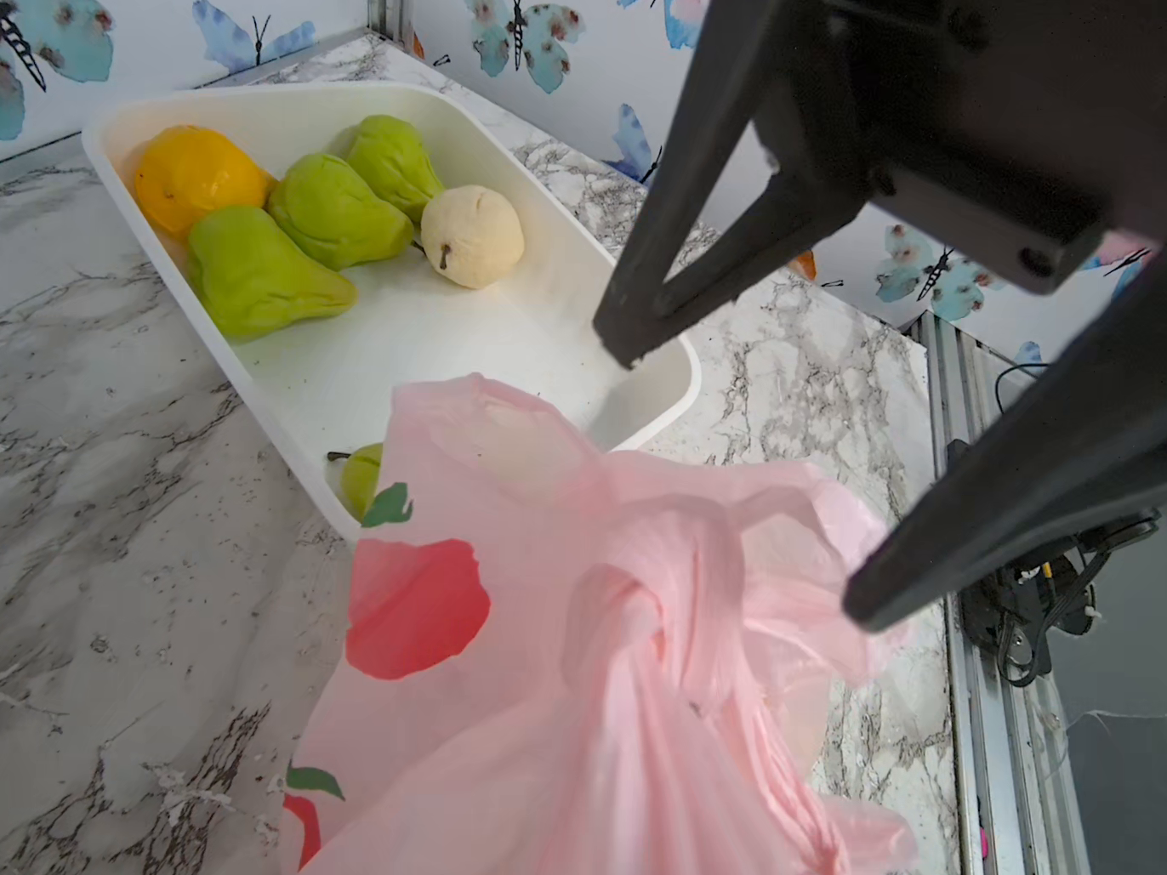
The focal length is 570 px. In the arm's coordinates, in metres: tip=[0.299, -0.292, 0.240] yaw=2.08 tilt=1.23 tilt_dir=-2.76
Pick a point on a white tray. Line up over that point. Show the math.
White tray: pixel (111, 139)
Where the gripper would land: (474, 872)
Error right in the picture ≈ -0.276 m
Error up in the picture ≈ 0.304 m
Picture right, in the arm's axes = (cos(yaw), sin(yaw)) = (cos(2.08), sin(2.08)) = (-0.487, 0.873)
Picture up, in the arm's axes = (-sin(yaw), cos(yaw)) = (-0.873, -0.487)
Move = error right × picture right + error up × picture up = -0.276 × (-0.487, 0.873) + 0.304 × (-0.873, -0.487) = (-0.131, -0.389) m
Goal = tip + move = (0.299, -0.292) + (-0.131, -0.389) = (0.168, -0.681) m
Length of the move = √((-0.131)² + (-0.389)²) = 0.410 m
Lined up to begin with (within 0.02 m)? 0.410 ≥ 0.02, so no
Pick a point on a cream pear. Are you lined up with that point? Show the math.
Cream pear: pixel (472, 236)
Where the gripper would land: (474, 872)
Error right in the picture ≈ -0.073 m
Error up in the picture ≈ 0.327 m
Picture right, in the arm's axes = (cos(yaw), sin(yaw)) = (cos(2.08), sin(2.08)) = (-0.487, 0.873)
Picture up, in the arm's axes = (-sin(yaw), cos(yaw)) = (-0.873, -0.487)
Move = error right × picture right + error up × picture up = -0.073 × (-0.487, 0.873) + 0.327 × (-0.873, -0.487) = (-0.250, -0.223) m
Goal = tip + move = (0.299, -0.292) + (-0.250, -0.223) = (0.049, -0.515) m
Length of the move = √((-0.250)² + (-0.223)²) = 0.335 m
Lined up (within 0.02 m)? 0.335 ≥ 0.02, so no
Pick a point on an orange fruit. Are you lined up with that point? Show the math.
Orange fruit: pixel (196, 179)
Where the gripper would land: (474, 872)
Error right in the picture ≈ -0.230 m
Error up in the picture ≈ 0.297 m
Picture right, in the arm's axes = (cos(yaw), sin(yaw)) = (cos(2.08), sin(2.08)) = (-0.487, 0.873)
Picture up, in the arm's axes = (-sin(yaw), cos(yaw)) = (-0.873, -0.487)
Move = error right × picture right + error up × picture up = -0.230 × (-0.487, 0.873) + 0.297 × (-0.873, -0.487) = (-0.147, -0.345) m
Goal = tip + move = (0.299, -0.292) + (-0.147, -0.345) = (0.152, -0.637) m
Length of the move = √((-0.147)² + (-0.345)²) = 0.375 m
Lined up (within 0.02 m)? 0.375 ≥ 0.02, so no
